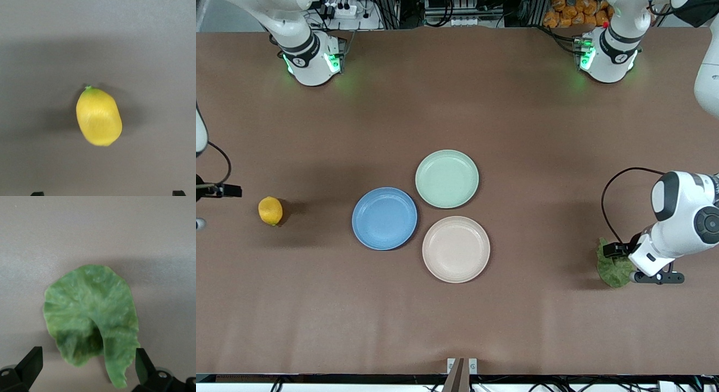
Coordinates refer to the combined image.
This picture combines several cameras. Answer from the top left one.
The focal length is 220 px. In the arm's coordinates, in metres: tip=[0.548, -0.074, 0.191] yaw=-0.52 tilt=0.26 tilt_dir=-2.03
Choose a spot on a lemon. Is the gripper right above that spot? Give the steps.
Lemon: pixel (98, 116)
Going straight down, the gripper lands at: (112, 119)
Gap right in the picture ≈ -0.019 m
Gap up in the picture ≈ 0.007 m
Picture right, in the arm's axes = (cos(yaw), sin(yaw)) = (cos(-0.52), sin(-0.52)) = (0.868, -0.497)
Picture up, in the arm's axes = (-sin(yaw), cos(yaw)) = (0.497, 0.868)
Move = gap right · picture right + gap up · picture up = -0.019 · (0.868, -0.497) + 0.007 · (0.497, 0.868) = (-0.013, 0.016) m
Target = tip + move = (0.548, -0.074) + (-0.013, 0.016) = (0.535, -0.058) m
Length of the move = √((-0.013)² + 0.016²) = 0.021 m
Lined up (within 0.02 m)? 0.021 ≥ 0.02, so no
